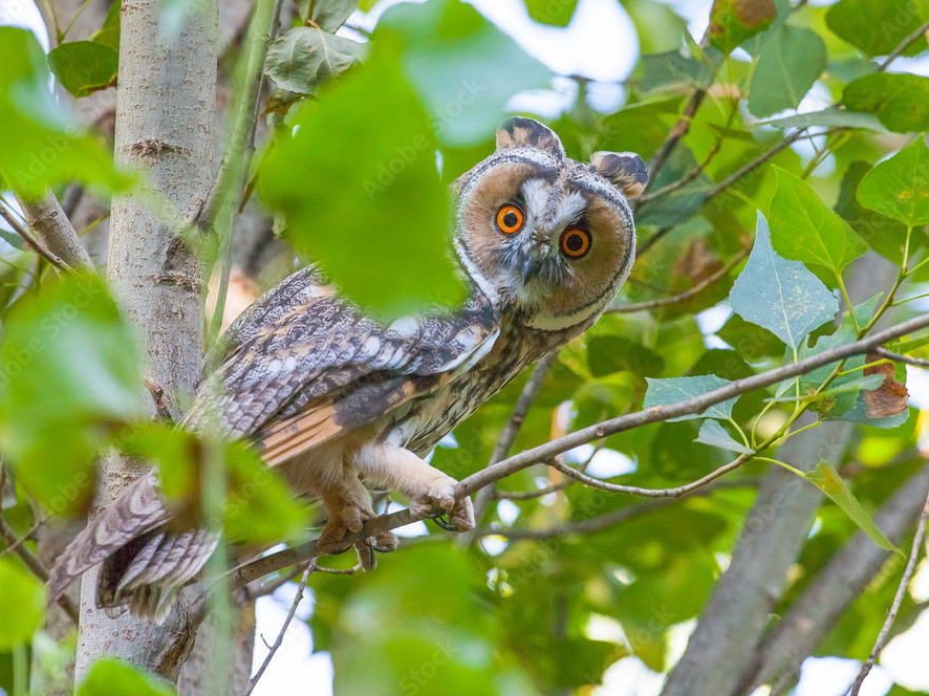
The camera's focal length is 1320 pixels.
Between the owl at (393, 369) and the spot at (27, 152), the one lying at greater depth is the owl at (393, 369).
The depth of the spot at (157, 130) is 64 centimetres.
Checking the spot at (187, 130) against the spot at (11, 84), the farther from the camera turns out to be the spot at (187, 130).
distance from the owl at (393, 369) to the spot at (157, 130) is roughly 16 centimetres
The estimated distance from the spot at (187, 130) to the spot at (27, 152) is 33 centimetres.
